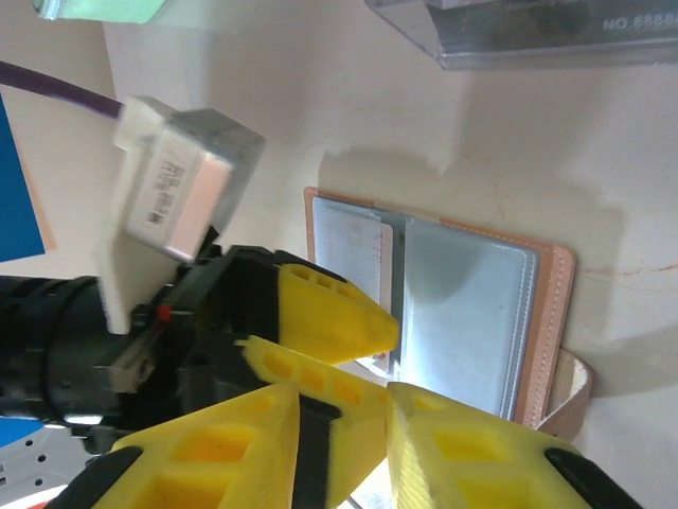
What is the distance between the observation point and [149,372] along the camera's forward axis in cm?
13.3

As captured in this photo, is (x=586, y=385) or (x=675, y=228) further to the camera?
(x=586, y=385)

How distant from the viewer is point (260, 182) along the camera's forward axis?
312 millimetres

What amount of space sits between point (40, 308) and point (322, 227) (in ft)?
0.474

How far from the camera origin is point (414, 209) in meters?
0.199

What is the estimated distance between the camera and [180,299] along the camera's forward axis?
148mm

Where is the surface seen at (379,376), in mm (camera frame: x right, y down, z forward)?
(25, 72, 244)

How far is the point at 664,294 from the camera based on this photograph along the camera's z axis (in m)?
0.127

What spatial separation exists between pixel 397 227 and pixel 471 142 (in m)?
0.054

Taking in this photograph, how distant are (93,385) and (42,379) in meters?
0.020

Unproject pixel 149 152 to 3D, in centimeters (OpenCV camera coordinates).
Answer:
(-5.4, -2.9, 11.9)

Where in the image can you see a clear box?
(530, 32)

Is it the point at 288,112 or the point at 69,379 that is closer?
the point at 69,379

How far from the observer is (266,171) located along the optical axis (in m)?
0.301

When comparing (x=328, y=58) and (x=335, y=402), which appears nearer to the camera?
(x=335, y=402)

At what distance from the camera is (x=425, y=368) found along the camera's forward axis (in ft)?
0.673

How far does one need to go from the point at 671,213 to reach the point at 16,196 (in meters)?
0.699

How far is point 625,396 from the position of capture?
0.143 metres
